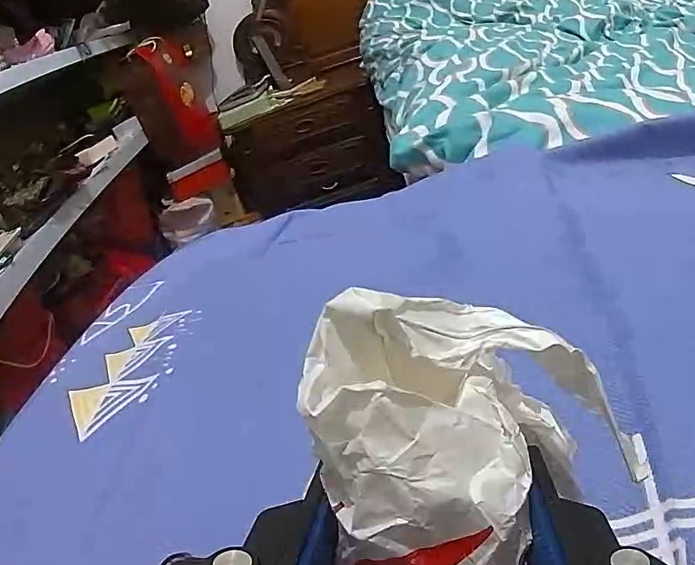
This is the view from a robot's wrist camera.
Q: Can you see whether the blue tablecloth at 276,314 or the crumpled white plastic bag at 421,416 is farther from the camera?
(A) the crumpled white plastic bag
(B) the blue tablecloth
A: B
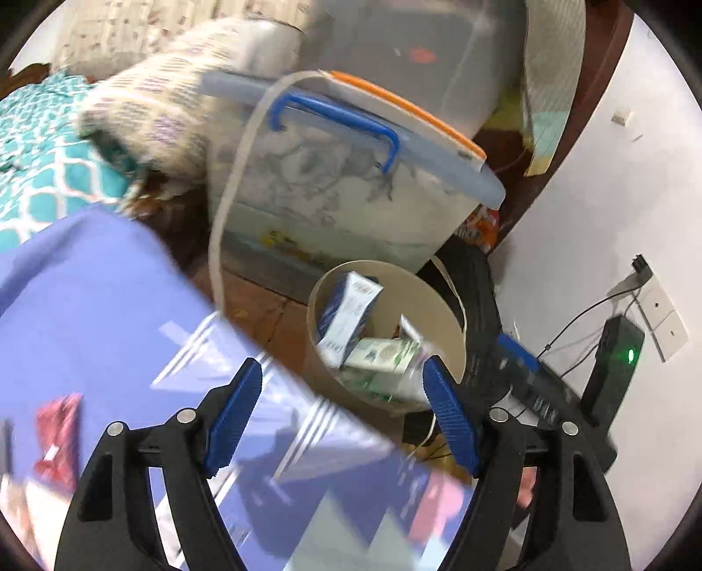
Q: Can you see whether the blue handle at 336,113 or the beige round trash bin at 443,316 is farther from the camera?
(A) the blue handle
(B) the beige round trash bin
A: B
